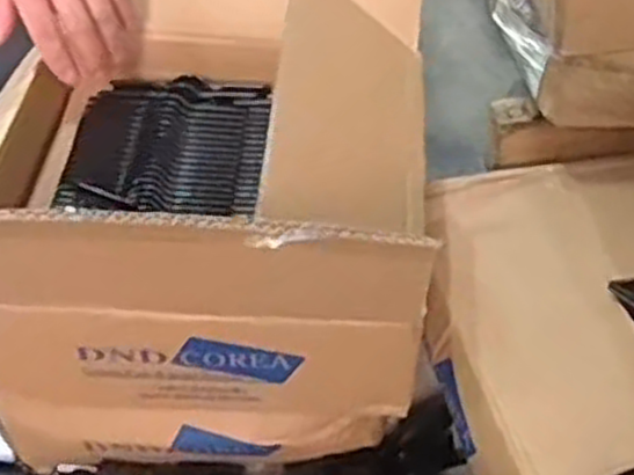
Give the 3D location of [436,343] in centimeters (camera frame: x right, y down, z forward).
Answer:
(10.3, 8.9, 75.4)

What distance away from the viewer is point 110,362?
0.640 meters

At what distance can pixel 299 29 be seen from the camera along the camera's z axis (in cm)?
63.2

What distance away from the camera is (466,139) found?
1.033 m

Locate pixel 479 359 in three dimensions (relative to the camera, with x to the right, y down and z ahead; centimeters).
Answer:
(13.1, 9.8, 71.1)

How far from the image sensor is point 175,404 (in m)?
0.694

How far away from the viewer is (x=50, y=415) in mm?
713

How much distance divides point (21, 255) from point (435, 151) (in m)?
0.604

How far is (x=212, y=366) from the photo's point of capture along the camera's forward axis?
639 mm

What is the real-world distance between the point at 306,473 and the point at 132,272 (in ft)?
0.982

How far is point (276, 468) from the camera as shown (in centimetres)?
79.5

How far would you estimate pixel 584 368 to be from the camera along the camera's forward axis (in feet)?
2.270

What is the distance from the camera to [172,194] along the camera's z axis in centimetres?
66.8

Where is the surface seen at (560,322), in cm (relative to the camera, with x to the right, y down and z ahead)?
(20.3, 7.1, 72.5)

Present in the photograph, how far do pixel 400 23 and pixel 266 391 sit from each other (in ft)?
1.061
